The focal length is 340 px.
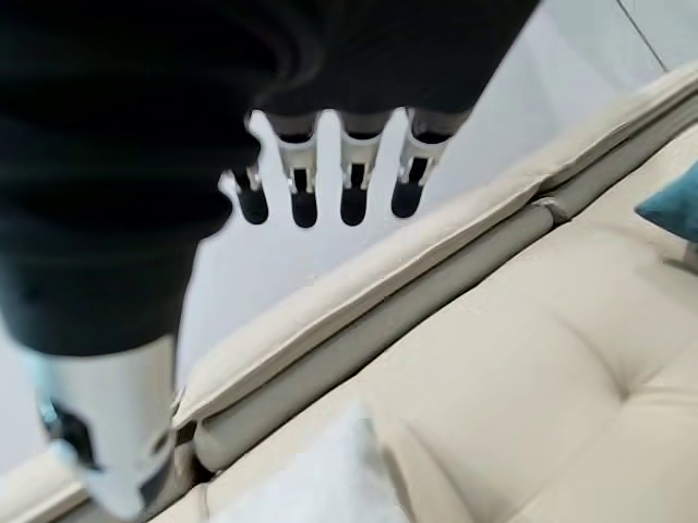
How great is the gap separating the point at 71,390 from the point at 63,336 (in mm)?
17

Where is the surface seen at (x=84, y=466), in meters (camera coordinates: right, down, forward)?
(-0.063, 0.048, 0.087)

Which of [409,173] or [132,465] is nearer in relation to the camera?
[132,465]

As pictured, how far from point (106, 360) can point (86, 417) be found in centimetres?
2.0

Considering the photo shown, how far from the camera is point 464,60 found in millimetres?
67

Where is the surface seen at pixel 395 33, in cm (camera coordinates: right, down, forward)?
(1.1, -4.1, 5.8)

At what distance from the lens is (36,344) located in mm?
64

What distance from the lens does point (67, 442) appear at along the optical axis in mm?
82

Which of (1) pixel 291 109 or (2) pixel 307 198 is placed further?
(2) pixel 307 198

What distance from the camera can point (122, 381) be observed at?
7.4cm

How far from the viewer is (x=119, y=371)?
0.072 m

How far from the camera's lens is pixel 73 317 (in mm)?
62

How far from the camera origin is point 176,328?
0.075 m

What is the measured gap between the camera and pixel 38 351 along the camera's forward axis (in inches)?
2.55

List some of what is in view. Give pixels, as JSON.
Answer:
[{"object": "pale wall", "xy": [436, 196]}]

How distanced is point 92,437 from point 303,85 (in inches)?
3.63

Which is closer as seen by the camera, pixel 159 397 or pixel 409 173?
pixel 159 397
